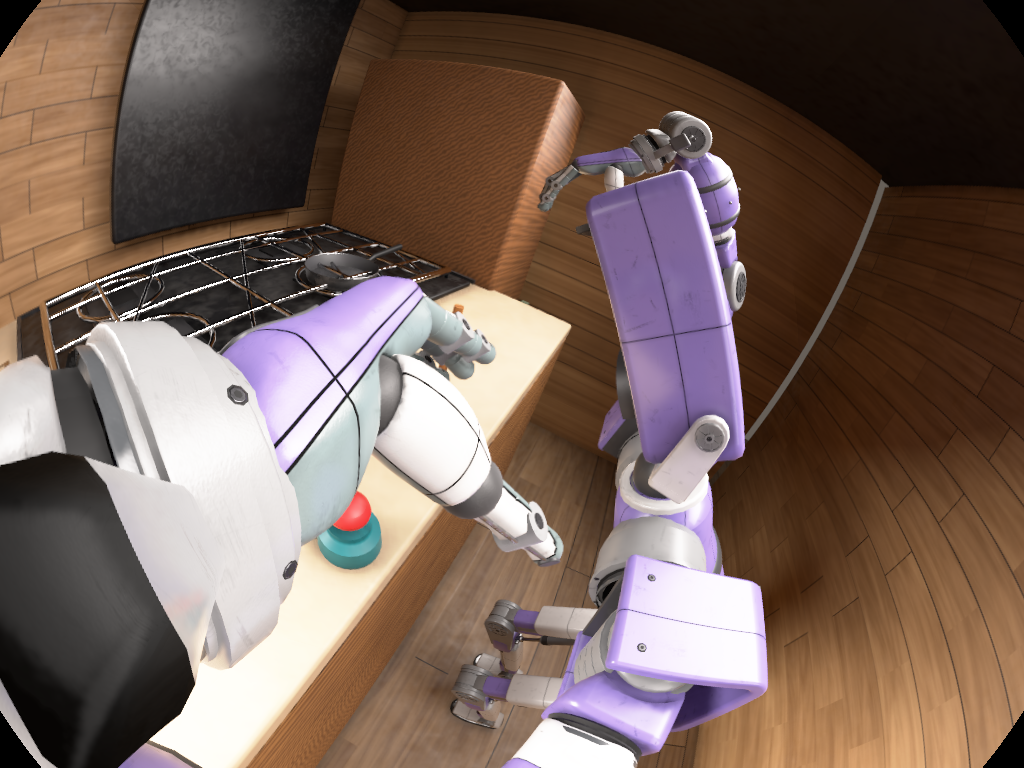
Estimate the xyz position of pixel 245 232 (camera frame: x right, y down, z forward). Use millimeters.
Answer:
(-1419, -807, 1472)

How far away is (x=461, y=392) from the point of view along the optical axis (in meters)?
0.82

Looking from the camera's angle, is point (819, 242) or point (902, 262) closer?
point (902, 262)

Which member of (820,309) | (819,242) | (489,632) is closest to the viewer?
(489,632)

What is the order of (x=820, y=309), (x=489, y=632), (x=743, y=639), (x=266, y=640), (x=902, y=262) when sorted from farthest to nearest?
(x=820, y=309), (x=902, y=262), (x=489, y=632), (x=266, y=640), (x=743, y=639)

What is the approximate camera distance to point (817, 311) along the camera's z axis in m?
1.44

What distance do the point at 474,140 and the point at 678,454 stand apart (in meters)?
1.37

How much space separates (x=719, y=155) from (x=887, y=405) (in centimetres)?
135.6

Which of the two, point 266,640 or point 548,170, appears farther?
point 548,170

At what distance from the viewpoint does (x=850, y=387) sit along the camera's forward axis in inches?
45.70

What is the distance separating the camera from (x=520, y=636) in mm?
855

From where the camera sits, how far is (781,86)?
36.67 inches

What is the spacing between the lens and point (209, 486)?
0.03 meters

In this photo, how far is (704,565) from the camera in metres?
0.30

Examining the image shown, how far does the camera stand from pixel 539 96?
103.5 cm

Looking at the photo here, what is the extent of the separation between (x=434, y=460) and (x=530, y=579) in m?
1.57

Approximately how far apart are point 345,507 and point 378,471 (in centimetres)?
53.8

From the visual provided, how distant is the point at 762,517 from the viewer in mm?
1462

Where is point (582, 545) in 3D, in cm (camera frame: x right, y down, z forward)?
(34.6, 79.3, 165.7)

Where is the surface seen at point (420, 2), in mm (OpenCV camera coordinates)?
(-533, -2223, 1247)

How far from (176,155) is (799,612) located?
290.5 cm

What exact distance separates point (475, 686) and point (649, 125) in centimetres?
222.9

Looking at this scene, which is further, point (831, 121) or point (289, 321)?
point (831, 121)
